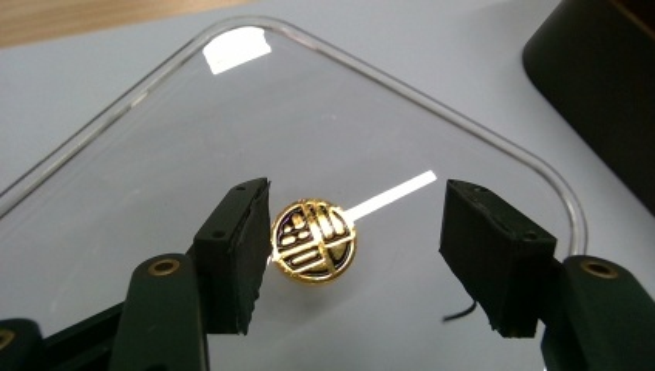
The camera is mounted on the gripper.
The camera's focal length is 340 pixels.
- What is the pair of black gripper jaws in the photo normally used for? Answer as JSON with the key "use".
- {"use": "grasping and holding objects"}
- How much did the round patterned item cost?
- The photo can't tell us its price.
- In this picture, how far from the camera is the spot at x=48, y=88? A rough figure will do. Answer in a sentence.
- The camera is 174 mm from the spot at x=48, y=88.
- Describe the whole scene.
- A small round gold-coloured piece with a dark, grooved pattern lies on a clear surface with a raised, rounded rim, between two black gripper jaws. Bright reflections show on the clear surface, which rests on a pale grey background. A dark object is at the upper right, and a strip of wood-coloured surface shows at the upper left.
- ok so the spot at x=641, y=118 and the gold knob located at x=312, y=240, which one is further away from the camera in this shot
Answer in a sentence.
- The spot at x=641, y=118 is farther.
